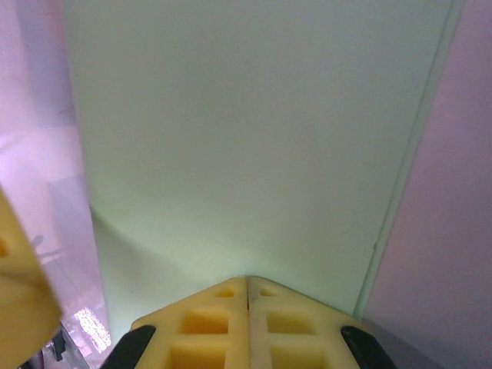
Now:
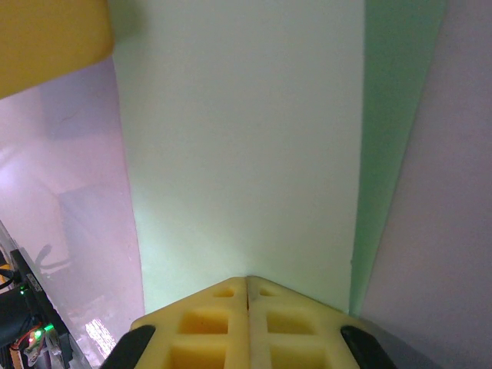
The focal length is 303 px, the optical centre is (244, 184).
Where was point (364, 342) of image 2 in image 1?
on the gripper
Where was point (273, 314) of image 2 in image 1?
on the gripper
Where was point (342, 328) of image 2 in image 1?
on the gripper
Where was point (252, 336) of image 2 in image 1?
on the gripper
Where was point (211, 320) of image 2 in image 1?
on the gripper
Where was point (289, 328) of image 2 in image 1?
on the gripper
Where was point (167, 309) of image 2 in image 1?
on the gripper
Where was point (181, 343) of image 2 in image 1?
on the gripper
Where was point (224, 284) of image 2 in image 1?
on the gripper
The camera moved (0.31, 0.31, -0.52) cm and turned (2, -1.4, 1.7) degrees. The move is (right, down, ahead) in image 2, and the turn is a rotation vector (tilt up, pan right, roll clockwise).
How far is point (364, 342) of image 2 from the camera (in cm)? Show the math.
Match in image 1: it moves with the camera, so can't triangulate
Estimated depth ≈ 5.8 cm
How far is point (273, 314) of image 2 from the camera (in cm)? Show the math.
Match in image 1: it moves with the camera, so can't triangulate
Estimated depth ≈ 7.1 cm
